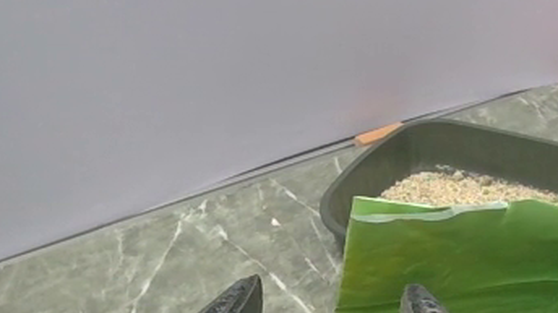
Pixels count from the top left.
How far must the arm move sideways so the gripper is aligned with the bag at (523,297)? In mm, please. Estimate: 61 millimeters right.
How far in front of the tool tip does the bag at (523,297) sit along the gripper's axis, ignoring sideways offset? In mm, please. It's 33 millimeters.
